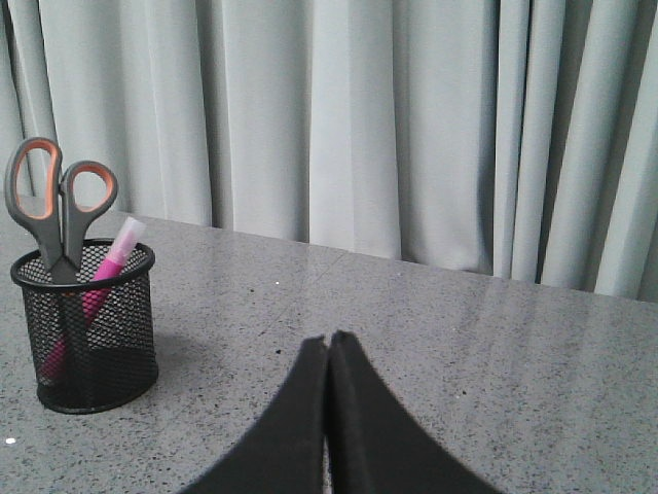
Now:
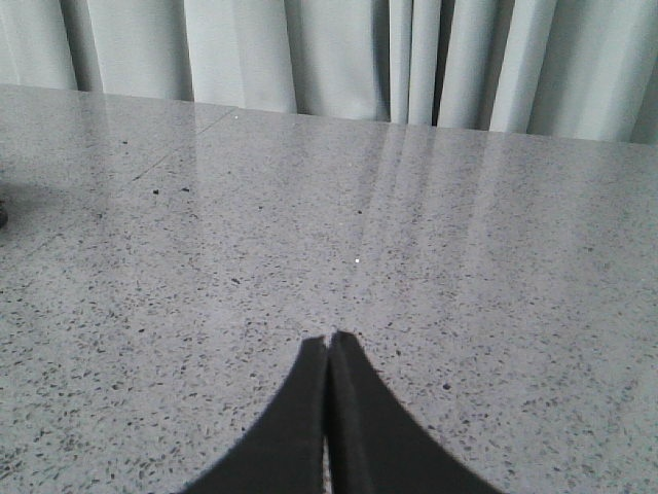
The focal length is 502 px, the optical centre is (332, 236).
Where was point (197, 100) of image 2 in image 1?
[313, 242]
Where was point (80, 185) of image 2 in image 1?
[216, 339]
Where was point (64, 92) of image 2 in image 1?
[202, 228]
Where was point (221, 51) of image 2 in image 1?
[338, 203]
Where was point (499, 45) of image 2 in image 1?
[606, 212]
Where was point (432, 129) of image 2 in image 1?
[535, 287]
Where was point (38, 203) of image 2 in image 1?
[182, 357]
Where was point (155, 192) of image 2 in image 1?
[277, 352]
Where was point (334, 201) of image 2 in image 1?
[439, 375]
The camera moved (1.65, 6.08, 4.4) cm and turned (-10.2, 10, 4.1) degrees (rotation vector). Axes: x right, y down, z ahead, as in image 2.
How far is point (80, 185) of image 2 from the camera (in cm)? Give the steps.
Same point in image 1: (216, 339)
Lens distortion: small
Corrected for the turn = (216, 339) rotated by (10.2, -10, -4.1) degrees = (127, 263)
Parallax in y = 263 − 185 = 78 px
Pixels from centre = 263 − 236 = 27 px
Depth = (focal length × move down − pixels from centre × move ahead) / parallax = (502 × 6.08 − 27 × 4.4) / 78 = (3052.16 − 118.8) / 78 = 2933.36 / 78 = 37.6 cm
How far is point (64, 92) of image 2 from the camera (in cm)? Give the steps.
Same point in image 1: (202, 228)
Lens distortion: small
Corrected for the turn = (202, 228) rotated by (10.2, -10, -4.1) degrees = (96, 147)
Parallax in y = 147 − 92 = 55 px
Pixels from centre = 147 − 236 = -89 px
Depth = (focal length × move down − pixels from centre × move ahead) / parallax = (502 × 6.08 − (-89) × 4.4) / 55 = (3052.16 − (-391.6)) / 55 = 3443.76 / 55 = 62.6 cm
